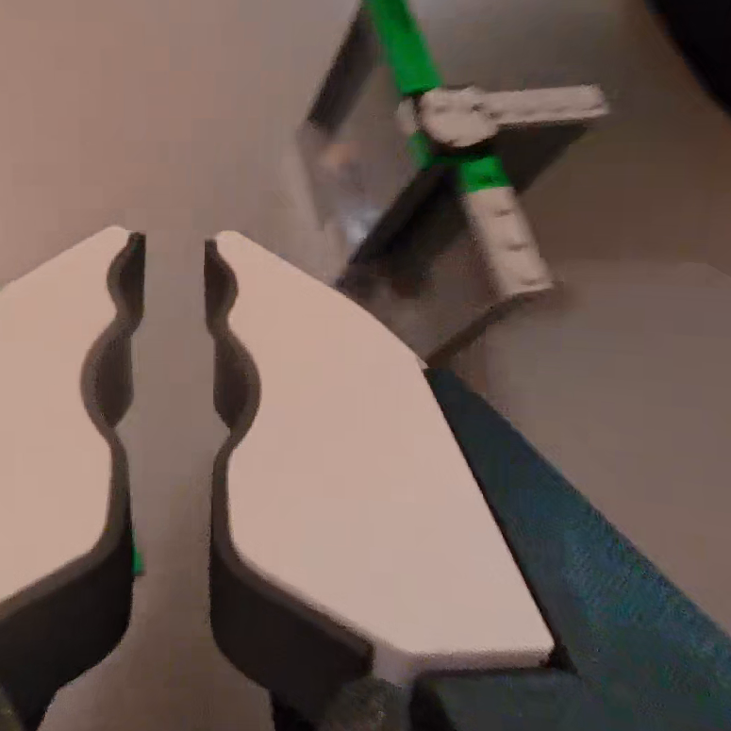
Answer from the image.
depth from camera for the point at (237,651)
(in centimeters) 7.7 centimeters
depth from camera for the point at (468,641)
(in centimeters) 7.1 centimeters
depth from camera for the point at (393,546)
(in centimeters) 7.7 centimeters
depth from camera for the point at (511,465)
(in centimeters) 8.9 centimeters
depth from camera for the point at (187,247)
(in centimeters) 20.9 centimeters
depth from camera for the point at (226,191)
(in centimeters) 22.0 centimeters
